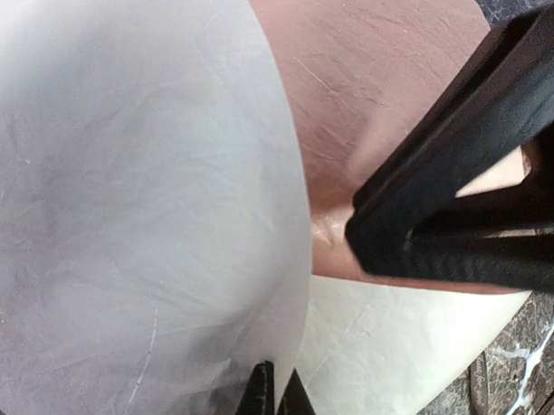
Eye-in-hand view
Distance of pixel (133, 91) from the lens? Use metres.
The camera sees pixel (133, 91) at a depth of 0.131 m.

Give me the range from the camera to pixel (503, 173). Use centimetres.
Pixel (503, 173) appears at a camera distance of 13.3 cm.

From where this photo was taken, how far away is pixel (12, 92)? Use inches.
The z-distance from the camera to pixel (12, 92) is 4.9 in.

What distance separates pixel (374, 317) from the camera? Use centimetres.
Relative to the camera, pixel (374, 317) sits at a depth of 12.0 cm.

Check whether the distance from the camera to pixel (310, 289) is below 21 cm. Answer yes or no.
yes

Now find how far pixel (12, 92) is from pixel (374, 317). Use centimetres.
distance from pixel (374, 317) to pixel (12, 92) is roughly 22.5 cm

